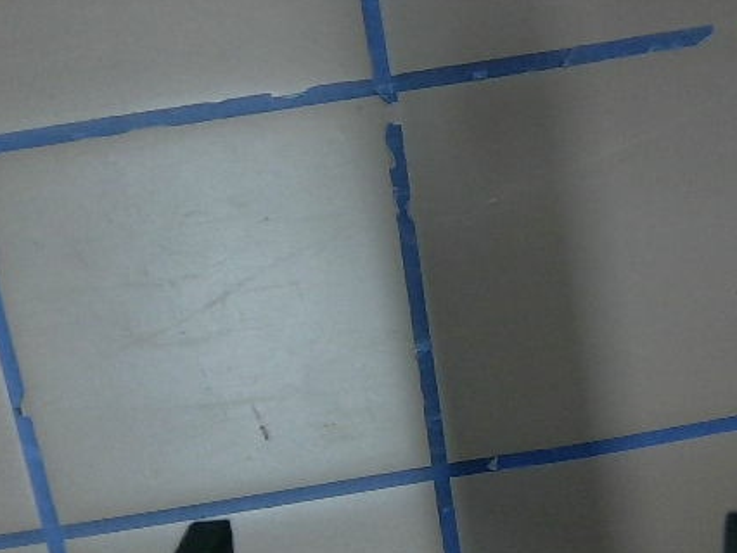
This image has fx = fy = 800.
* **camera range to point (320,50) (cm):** 43.7
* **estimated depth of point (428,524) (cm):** 51.2
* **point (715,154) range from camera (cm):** 45.2
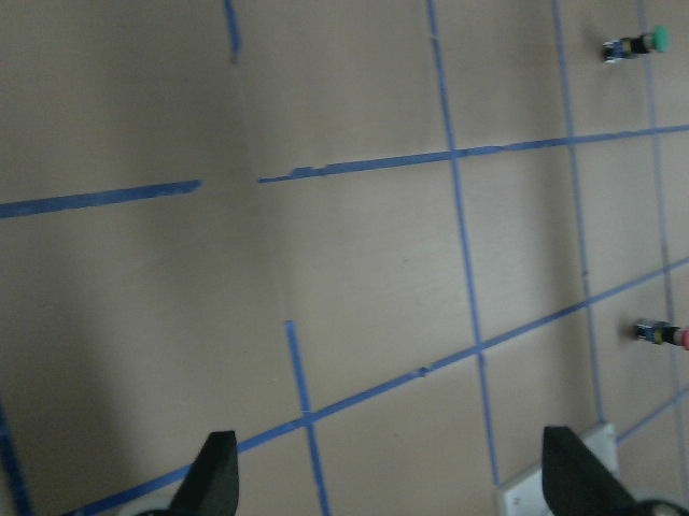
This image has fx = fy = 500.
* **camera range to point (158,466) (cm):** 42.2
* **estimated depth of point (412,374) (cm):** 57.1
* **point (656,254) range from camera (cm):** 85.3
